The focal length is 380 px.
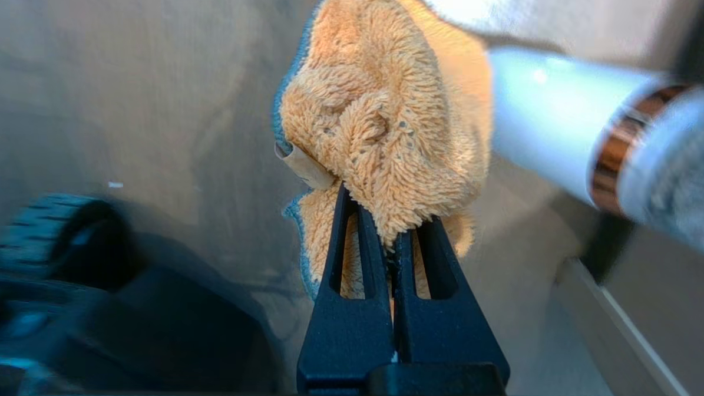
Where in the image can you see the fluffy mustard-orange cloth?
(385, 115)

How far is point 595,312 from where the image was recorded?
0.421 meters

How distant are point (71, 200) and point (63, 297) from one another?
14.2cm

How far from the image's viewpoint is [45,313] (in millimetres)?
312

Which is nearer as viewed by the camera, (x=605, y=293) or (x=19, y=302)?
(x=19, y=302)

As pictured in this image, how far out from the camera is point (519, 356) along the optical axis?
1.867 feet

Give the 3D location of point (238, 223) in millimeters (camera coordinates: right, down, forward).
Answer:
(-144, 31, 480)

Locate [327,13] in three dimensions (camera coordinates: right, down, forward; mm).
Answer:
(-9, -64, 130)

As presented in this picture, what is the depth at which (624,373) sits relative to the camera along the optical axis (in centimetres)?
36.9

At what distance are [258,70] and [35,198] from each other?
1.148ft

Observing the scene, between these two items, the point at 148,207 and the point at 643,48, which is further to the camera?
the point at 148,207

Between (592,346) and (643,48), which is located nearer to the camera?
(643,48)

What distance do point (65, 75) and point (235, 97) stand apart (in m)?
0.189

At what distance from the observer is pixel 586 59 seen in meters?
0.372

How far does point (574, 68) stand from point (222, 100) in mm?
331

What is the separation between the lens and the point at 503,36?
36.5 centimetres

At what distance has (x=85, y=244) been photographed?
16.32 inches

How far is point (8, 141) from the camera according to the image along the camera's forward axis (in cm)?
44.8
